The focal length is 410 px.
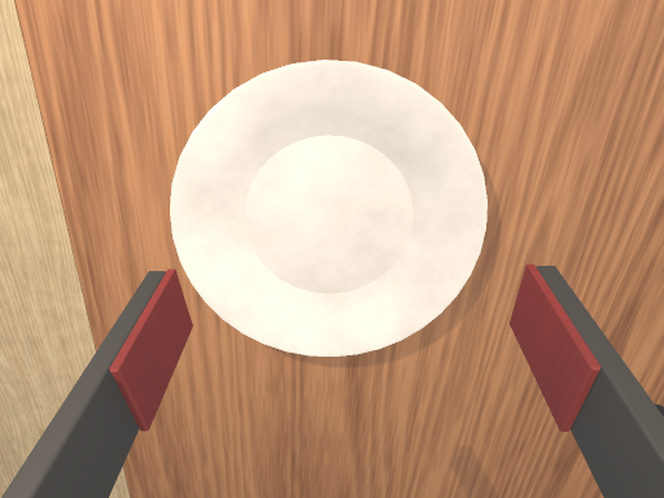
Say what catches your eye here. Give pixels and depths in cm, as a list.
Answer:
- plate [328,208]: 29.1 cm

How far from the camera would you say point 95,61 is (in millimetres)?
252

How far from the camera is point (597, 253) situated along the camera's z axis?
0.31 metres

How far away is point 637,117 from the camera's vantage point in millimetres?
271

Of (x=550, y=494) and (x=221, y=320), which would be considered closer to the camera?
(x=221, y=320)

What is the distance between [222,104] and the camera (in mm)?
241

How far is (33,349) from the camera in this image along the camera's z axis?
1.47 m

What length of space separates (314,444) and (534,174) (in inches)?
12.19

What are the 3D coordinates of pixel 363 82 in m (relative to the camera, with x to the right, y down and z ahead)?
(0.019, -0.098, 0.240)

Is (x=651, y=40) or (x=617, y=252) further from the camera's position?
(x=617, y=252)

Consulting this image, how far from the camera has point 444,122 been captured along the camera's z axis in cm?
24.9

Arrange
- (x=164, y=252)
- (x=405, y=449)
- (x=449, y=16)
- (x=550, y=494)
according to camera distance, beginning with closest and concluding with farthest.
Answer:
(x=449, y=16) → (x=164, y=252) → (x=405, y=449) → (x=550, y=494)

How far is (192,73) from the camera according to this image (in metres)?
0.26

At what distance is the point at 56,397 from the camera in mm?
1569

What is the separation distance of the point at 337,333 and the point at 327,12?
221mm

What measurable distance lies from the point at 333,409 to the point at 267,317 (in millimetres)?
126

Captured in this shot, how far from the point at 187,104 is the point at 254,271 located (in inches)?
4.88

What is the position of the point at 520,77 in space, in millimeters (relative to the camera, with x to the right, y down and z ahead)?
(120, -109, 260)
